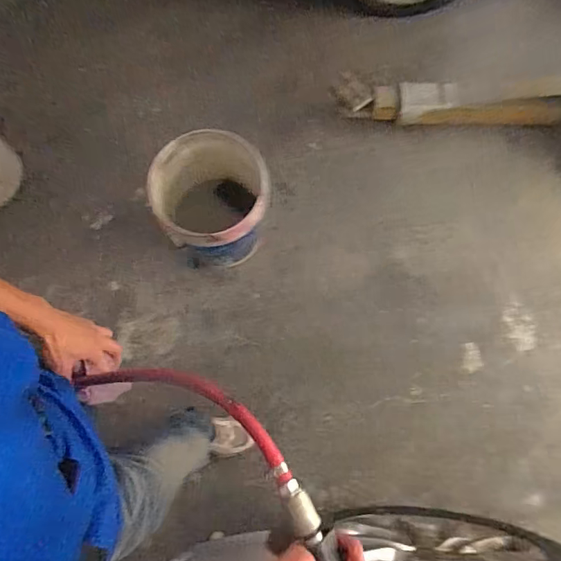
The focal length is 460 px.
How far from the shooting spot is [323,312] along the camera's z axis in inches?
60.36

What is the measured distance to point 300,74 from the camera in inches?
63.58

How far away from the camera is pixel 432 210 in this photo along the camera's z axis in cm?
162.0

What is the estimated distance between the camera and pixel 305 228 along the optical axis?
1.623 metres

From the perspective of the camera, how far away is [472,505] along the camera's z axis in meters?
1.361

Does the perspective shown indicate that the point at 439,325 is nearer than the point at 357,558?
No

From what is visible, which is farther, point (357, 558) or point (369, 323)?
point (369, 323)

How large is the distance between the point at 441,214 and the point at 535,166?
38.7 cm

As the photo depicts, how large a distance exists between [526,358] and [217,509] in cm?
107.3

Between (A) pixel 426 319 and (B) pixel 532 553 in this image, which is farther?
(A) pixel 426 319

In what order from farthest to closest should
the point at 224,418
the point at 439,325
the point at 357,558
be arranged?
1. the point at 439,325
2. the point at 224,418
3. the point at 357,558

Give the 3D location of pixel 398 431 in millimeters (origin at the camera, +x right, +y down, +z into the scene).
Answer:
(365, 468, 1411)

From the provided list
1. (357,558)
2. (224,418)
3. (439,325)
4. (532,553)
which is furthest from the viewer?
(439,325)

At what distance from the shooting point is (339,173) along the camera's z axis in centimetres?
165.5

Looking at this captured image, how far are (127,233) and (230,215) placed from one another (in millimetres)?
375

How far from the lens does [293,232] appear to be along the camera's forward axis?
161.4 centimetres

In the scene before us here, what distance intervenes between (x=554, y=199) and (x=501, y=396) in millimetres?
729

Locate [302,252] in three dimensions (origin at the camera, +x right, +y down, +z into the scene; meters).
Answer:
(0.076, -0.098, 1.592)

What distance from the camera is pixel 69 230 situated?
1646 mm

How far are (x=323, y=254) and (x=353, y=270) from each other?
117 millimetres

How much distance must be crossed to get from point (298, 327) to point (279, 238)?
0.317 m

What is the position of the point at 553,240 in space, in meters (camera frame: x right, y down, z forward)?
(0.953, -0.139, 1.592)

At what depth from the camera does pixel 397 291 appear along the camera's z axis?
155.0 cm
